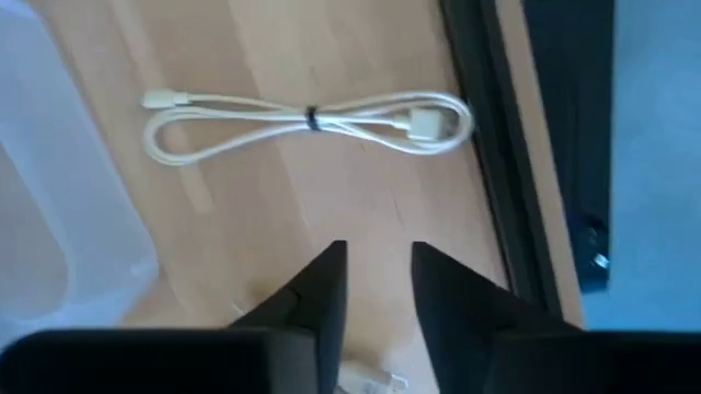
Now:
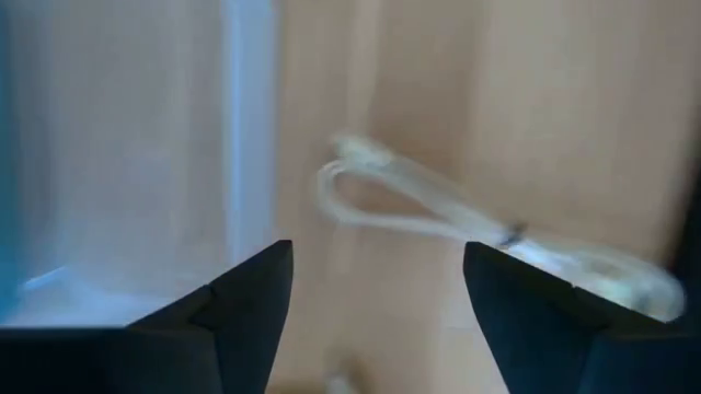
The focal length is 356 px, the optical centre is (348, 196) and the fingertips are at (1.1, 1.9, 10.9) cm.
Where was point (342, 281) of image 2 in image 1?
[207, 220]
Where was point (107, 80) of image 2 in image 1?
out of view
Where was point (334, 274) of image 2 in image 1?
[199, 216]
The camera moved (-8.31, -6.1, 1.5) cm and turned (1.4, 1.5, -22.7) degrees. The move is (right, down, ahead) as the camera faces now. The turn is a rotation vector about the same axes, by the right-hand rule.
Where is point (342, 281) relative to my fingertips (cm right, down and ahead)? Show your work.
Same point in image 1: (207, 220)
Lens distortion: small
Without the rotation = (207, 220) rotated by (-1.4, -1.5, 22.7) degrees = (196, 170)
Disparity in x = 196 - 342 = -146 px
Pixels from centre = 196 - 348 = -152 px
Depth = (focal length × move right - pixels from centre × move ahead) / disparity = (356 × (-8.31) - (-152) × 1.5) / (-146) = (-2958.36 - (-228)) / (-146) = -2730.36 / (-146) = 18.7 cm
Right of the camera = (x - centre x) × depth / focal length = (342 - 348) × 18.7 / 356 = -0.3 cm
Down from the camera = (y - centre y) × depth / focal length = (281 - 196) × 18.7 / 356 = 4.5 cm
From the fingertips = (right, down, depth) - fingertips = (-0.3, 4.5, 18.7) - (1.1, 1.9, 10.9) = (-1.4, 2.6, 7.8) cm
Between the fingers? no
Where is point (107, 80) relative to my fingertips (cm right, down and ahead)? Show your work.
Same point in image 1: out of view, so can't triangulate
Depth ≈ 18.7 cm
Right of the camera ≈ -12.8 cm
Down from the camera ≈ -6.2 cm
From the fingertips = (right, down, depth) - fingertips = (-12.8, -6.2, 18.7) - (1.1, 1.9, 10.9) = (-13.9, -8.1, 7.8) cm
Between the fingers? no
